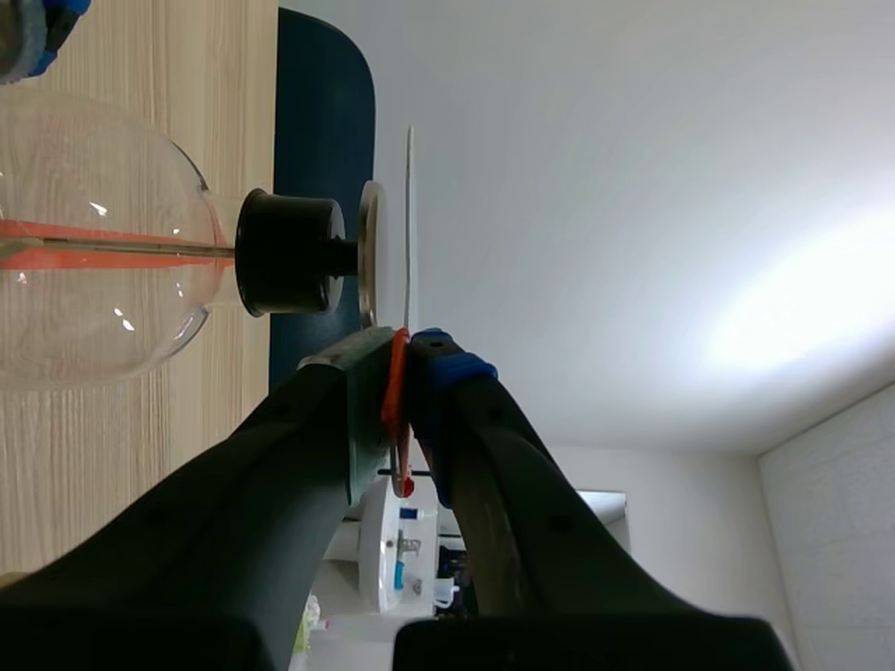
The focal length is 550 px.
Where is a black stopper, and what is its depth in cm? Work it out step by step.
Pixel: (291, 253)
Edge pixels: (235, 253), (357, 253)
Size in pixels = 357 - 235 = 122 px
Physical size: about 3.4 cm
Distance from the camera = focal length * physical size / size in pixels = 550 * 3.4 / 122 = 15.3 cm
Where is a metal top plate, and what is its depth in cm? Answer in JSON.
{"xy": [372, 253], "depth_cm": 15.1}
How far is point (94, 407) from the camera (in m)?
0.272
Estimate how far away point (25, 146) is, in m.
0.141
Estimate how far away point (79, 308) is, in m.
0.143
